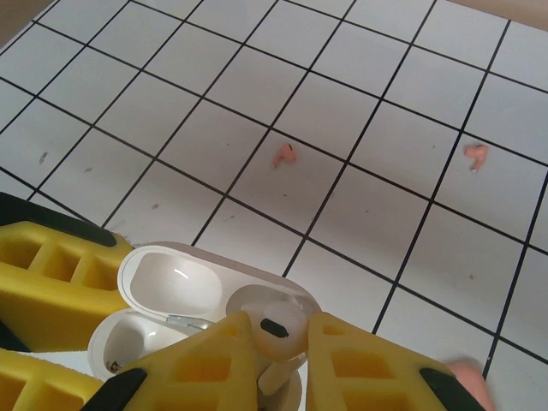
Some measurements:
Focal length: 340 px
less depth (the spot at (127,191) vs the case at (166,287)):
the case at (166,287)
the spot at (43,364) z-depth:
0.08 meters
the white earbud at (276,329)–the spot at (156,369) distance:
0.03 meters
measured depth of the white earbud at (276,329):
0.08 meters
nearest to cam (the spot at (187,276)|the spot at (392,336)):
the spot at (187,276)
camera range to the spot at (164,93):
0.43 meters
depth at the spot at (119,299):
0.10 meters
